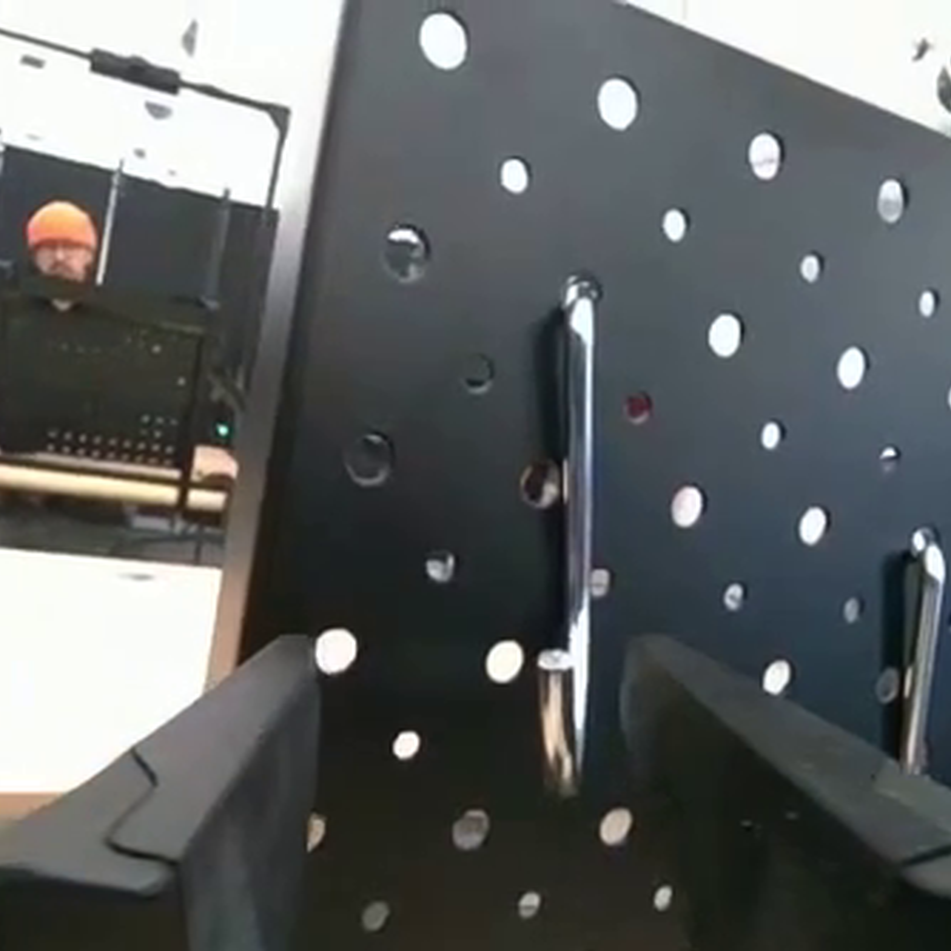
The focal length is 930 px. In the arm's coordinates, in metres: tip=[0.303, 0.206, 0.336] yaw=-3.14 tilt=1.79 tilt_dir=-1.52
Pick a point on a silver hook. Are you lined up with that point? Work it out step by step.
Silver hook: at (579, 513)
Going straight down, the gripper lands: below the image
Error right in the image ≈ 0.010 m
Error up in the image ≈ 0.021 m
Image right, in the arm's axes = (cos(yaw), sin(yaw)) = (cos(-3.14), sin(-3.14)) = (-1.000, -0.002)
Image up, in the arm's axes = (-sin(yaw), cos(yaw)) = (0.002, -1.000)
Move = error right × image right + error up × image up = 0.010 × (-1.000, -0.002) + 0.021 × (0.002, -1.000) = (-0.010, -0.021) m
Target = tip + move = (0.303, 0.206) + (-0.010, -0.021) = (0.293, 0.185) m
Distance to move = √((-0.010)² + (-0.021)²) = 0.023 m
Lined up (within 0.02 m)? 0.023 ≥ 0.02, so no
